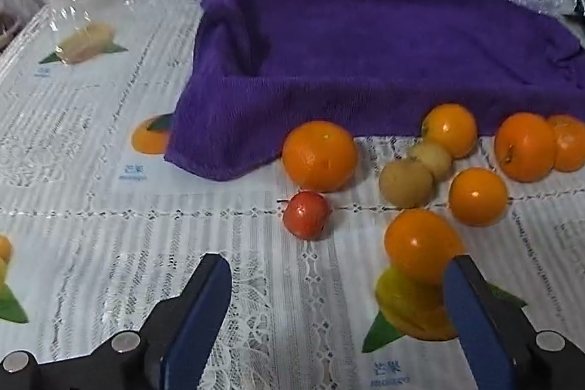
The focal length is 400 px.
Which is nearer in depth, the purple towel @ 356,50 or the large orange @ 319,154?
the large orange

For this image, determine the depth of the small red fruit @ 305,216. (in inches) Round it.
7 in

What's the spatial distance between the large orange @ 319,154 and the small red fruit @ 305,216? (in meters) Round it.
0.03 m

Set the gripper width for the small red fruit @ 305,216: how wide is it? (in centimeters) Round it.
2 cm

